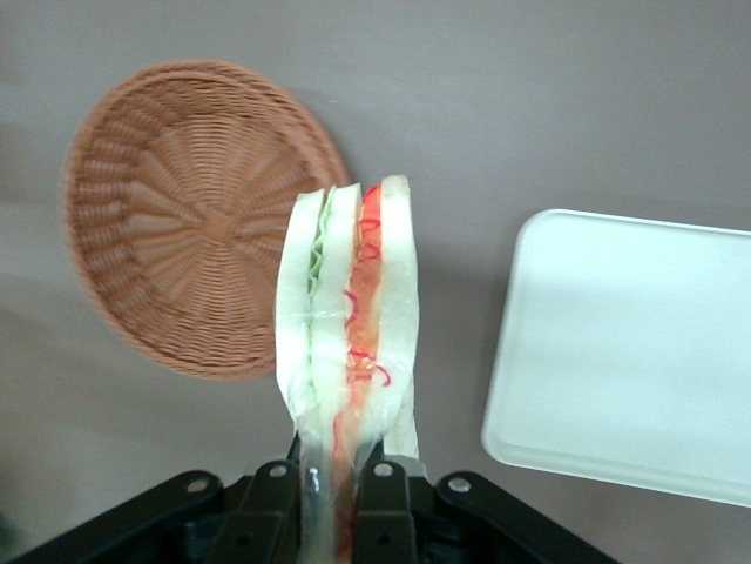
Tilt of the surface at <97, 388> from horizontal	0°
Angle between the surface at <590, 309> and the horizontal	0°
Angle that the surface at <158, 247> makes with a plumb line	89°
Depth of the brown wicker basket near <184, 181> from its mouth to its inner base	0.045 m
